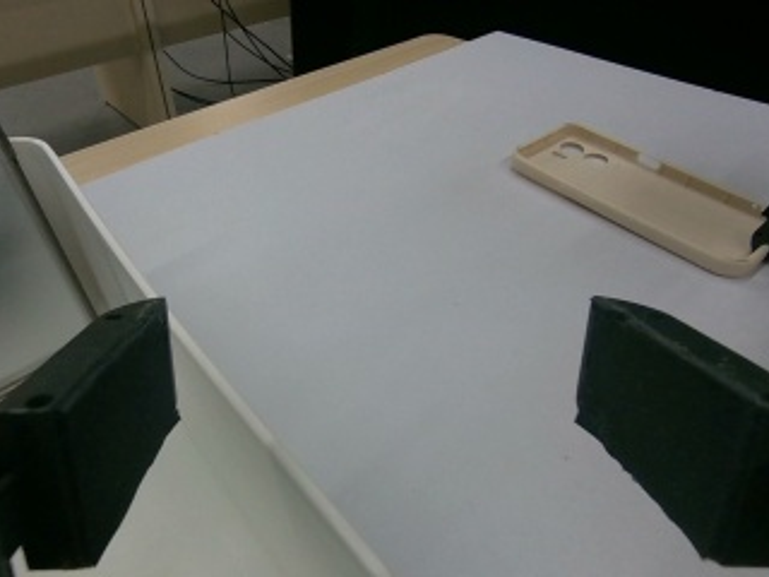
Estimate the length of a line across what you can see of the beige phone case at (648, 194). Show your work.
Actual size ≈ 17.1 cm
Endpoints: (537, 139), (765, 253)
Apparent size = √((765 − 537)² + (253 − 139)²) = 255 px
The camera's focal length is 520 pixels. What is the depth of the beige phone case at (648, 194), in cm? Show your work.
Depth = focal length × actual size / apparent size = 520 × 17.1 / 255 = 34.9 cm
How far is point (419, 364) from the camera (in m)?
0.258
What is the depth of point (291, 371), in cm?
25.5
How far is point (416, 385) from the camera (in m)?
0.249
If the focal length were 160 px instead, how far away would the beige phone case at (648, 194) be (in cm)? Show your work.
Depth = focal length × actual size / apparent size = 160 × 17.1 / 255 = 10.7 cm
